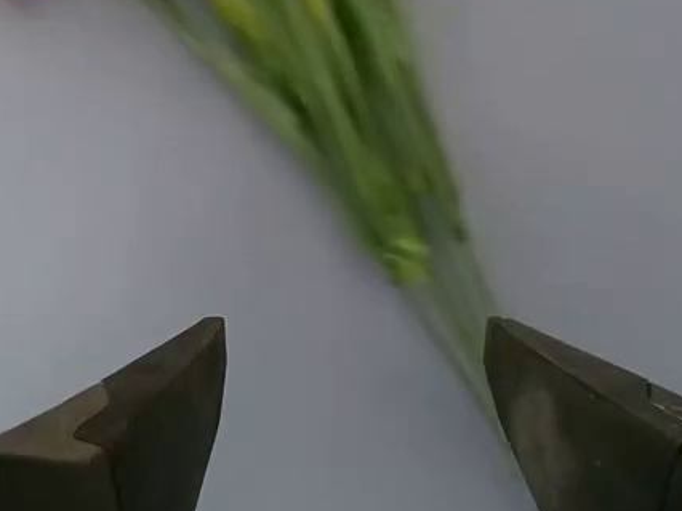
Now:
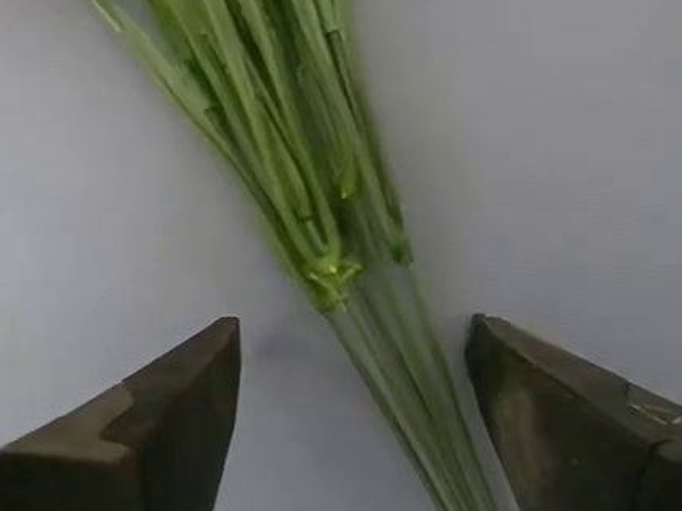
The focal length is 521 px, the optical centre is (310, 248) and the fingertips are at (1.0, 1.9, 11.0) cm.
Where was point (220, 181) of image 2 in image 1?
[303, 184]
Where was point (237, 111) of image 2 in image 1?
[327, 128]
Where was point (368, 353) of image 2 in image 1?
[445, 328]
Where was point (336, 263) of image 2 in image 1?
[409, 241]
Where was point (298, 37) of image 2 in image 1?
[373, 64]
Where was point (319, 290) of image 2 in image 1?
[396, 267]
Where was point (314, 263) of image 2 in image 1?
[390, 241]
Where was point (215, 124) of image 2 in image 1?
[301, 139]
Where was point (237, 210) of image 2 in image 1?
[319, 208]
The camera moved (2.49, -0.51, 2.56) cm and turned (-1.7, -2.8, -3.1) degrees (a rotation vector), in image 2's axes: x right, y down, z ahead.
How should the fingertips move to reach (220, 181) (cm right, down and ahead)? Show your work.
Same point in image 1: (303, 184)
Lens distortion: small
Corrected for the turn = (303, 184) rotated by (1.7, 2.8, 3.1) degrees = (332, 169)
Disparity in x = 332 - 220 = 112 px
Pixels from centre = 332 - 310 = 22 px
Depth = (focal length · move right - pixels from centre · move ahead) / disparity = (521 · 2.49 - 22 · 2.56) / 112 = (1297.29 - 56.32) / 112 = 1240.97 / 112 = 11.1 cm
Right of the camera = (x - centre x) · depth / focal length = (220 - 310) · 11.1 / 521 = -1.9 cm
Down from the camera = (y - centre y) · depth / focal length = (181 - 248) · 11.1 / 521 = -1.4 cm
From the fingertips = (right, down, depth) - fingertips = (-1.9, -1.4, 11.1) - (1.0, 1.9, 11.0) = (-2.9, -3.3, 0.1) cm
If I closed now, would that point be between the fingertips? no
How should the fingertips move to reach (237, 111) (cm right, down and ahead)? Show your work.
Same point in image 1: (327, 128)
Lens distortion: small
Corrected for the turn = (327, 128) rotated by (1.7, 2.8, 3.1) degrees = (360, 113)
Disparity in x = 360 - 237 = 123 px
Pixels from centre = 360 - 310 = 50 px
Depth = (focal length · move right - pixels from centre · move ahead) / disparity = (521 · 2.49 - 50 · 2.56) / 123 = (1297.29 - 128) / 123 = 1169.29 / 123 = 9.5 cm
Right of the camera = (x - centre x) · depth / focal length = (237 - 310) · 9.5 / 521 = -1.3 cm
Down from the camera = (y - centre y) · depth / focal length = (111 - 248) · 9.5 / 521 = -2.5 cm
From the fingertips = (right, down, depth) - fingertips = (-1.3, -2.5, 9.5) - (1.0, 1.9, 11.0) = (-2.3, -4.4, -1.5) cm
If I closed now, would that point be between the fingertips? no
